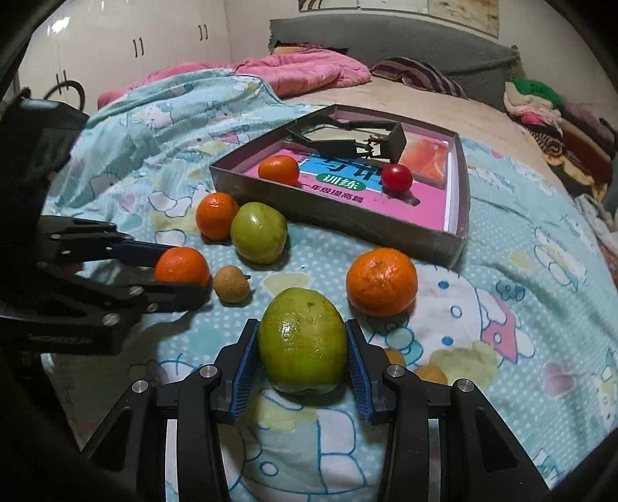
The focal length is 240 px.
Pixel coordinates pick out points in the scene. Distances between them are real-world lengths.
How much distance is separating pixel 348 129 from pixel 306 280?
0.883 ft

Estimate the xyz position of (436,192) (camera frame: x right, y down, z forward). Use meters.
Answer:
(0.137, -0.076, 0.214)

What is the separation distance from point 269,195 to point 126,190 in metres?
0.230

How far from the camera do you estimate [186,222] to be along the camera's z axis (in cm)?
19.7

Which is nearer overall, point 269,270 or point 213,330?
point 213,330

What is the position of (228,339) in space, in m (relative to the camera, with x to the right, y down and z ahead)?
(-0.044, 0.043, 0.126)

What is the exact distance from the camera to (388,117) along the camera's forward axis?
0.336m

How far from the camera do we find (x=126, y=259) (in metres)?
0.139

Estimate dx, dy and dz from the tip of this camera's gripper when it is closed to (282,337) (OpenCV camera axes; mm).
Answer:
(-10, -6, -33)

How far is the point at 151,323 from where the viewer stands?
129mm

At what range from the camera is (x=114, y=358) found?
0.108 metres

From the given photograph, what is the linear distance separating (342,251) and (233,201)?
0.324 feet

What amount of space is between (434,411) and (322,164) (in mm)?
254

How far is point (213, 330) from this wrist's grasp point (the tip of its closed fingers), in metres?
0.055

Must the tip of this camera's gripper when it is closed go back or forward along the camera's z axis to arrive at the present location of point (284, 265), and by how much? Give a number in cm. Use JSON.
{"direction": "forward", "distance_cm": 3.5}

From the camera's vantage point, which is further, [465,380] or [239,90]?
[239,90]

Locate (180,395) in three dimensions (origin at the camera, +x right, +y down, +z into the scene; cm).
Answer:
(-4.0, 4.2, 6.1)

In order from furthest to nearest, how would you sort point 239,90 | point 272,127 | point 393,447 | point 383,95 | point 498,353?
point 383,95 > point 239,90 > point 272,127 > point 498,353 > point 393,447

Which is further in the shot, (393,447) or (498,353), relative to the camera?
(498,353)

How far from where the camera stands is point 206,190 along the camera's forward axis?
22.1cm

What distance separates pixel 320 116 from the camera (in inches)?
12.09

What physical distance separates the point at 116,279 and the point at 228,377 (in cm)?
14.9

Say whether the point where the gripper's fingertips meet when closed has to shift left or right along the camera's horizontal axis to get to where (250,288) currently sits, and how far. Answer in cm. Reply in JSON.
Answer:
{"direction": "left", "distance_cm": 3.6}

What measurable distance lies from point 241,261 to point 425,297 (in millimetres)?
126

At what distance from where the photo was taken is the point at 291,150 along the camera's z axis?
11.22 inches

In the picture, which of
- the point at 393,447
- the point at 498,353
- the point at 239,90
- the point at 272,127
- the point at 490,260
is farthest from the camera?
the point at 239,90

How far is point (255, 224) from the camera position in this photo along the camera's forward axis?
158 mm
